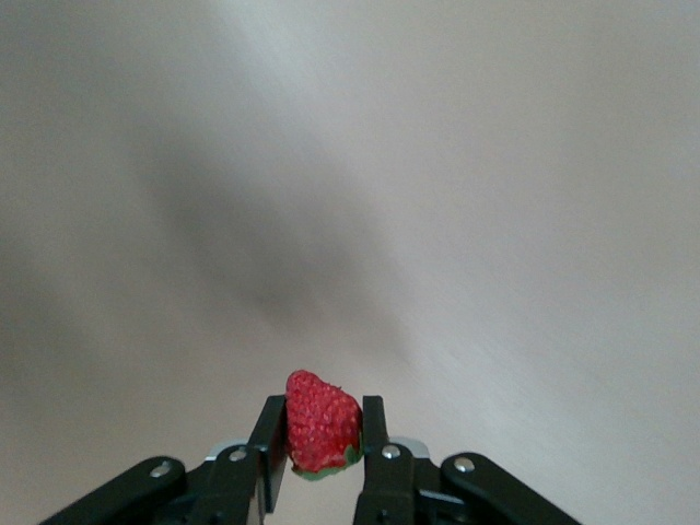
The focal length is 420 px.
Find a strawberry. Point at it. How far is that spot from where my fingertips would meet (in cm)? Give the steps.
Where the fingertips would meet: pixel (324, 418), depth ≈ 16.4 cm
Strawberry: pixel (321, 426), depth ≈ 13.4 cm
Ahead = object depth - fingertip depth = 13.4 - 16.4 = -3.0 cm
Right of the fingertips ≈ 0.1 cm
Down from the fingertips ≈ -0.8 cm
Distance = sqrt(ahead^2 + right^2 + down^2) = sqrt((-3.0)^2 + 0.1^2 + (-0.8)^2) = 3.1 cm
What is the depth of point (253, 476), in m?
0.108
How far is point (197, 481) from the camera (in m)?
0.112
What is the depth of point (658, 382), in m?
0.243
